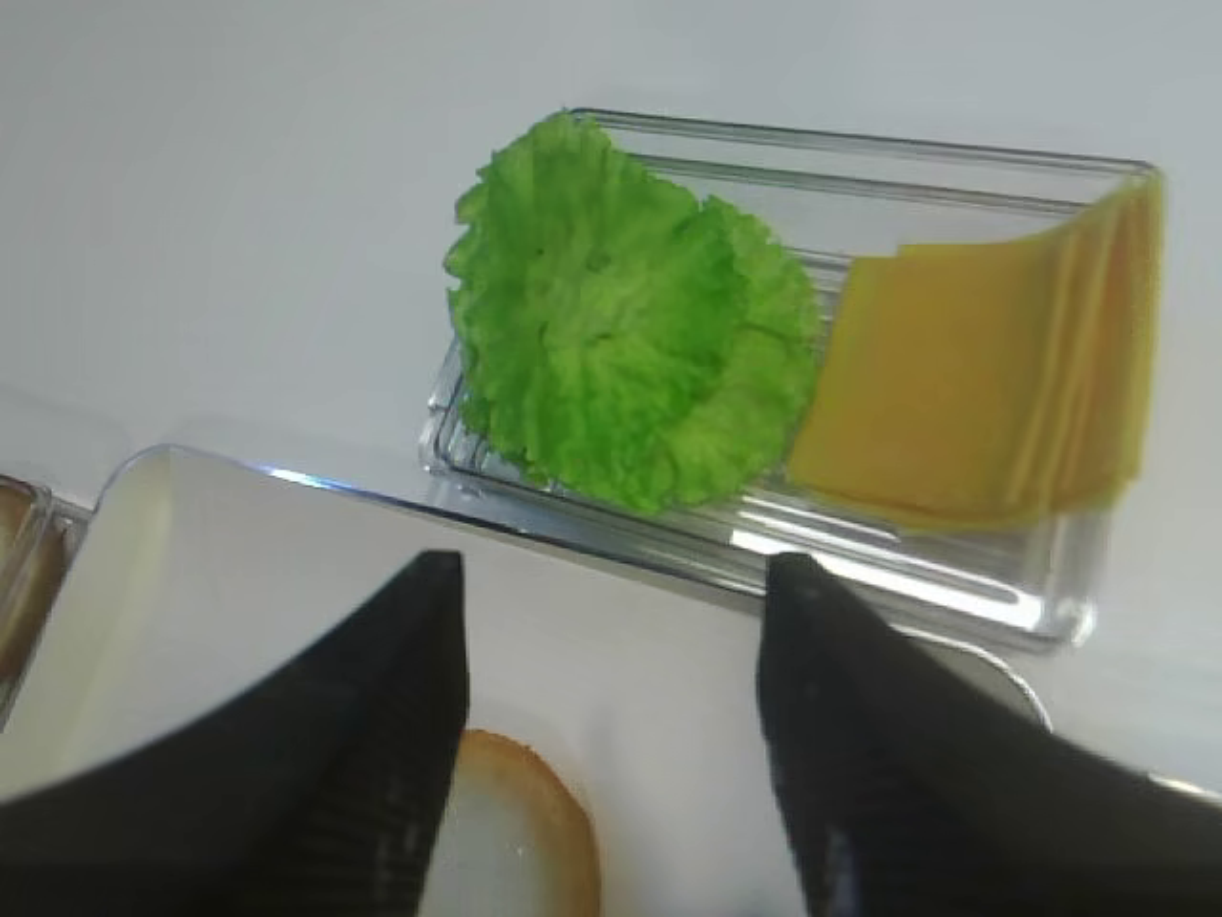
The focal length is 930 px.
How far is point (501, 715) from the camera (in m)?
0.325
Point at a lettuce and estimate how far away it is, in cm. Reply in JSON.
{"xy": [631, 344], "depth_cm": 31.5}
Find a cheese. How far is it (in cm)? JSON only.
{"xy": [974, 383], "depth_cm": 26.8}
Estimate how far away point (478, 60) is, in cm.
43.2
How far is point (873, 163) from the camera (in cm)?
34.7
